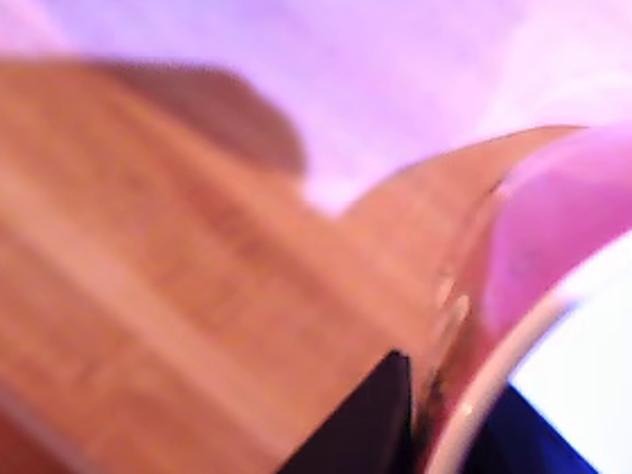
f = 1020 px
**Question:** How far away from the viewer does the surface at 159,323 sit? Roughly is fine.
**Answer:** 184 millimeters

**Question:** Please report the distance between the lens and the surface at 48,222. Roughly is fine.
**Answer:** 184 millimeters

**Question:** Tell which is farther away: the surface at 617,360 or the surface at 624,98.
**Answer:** the surface at 624,98

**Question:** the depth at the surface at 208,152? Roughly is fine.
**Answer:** 191 millimeters

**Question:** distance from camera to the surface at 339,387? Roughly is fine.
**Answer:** 187 millimeters

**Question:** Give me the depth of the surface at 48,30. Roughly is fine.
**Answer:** 191 millimeters

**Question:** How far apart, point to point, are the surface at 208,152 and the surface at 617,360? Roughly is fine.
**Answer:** 82 millimeters

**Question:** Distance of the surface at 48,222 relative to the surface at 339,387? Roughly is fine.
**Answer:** 59 millimeters

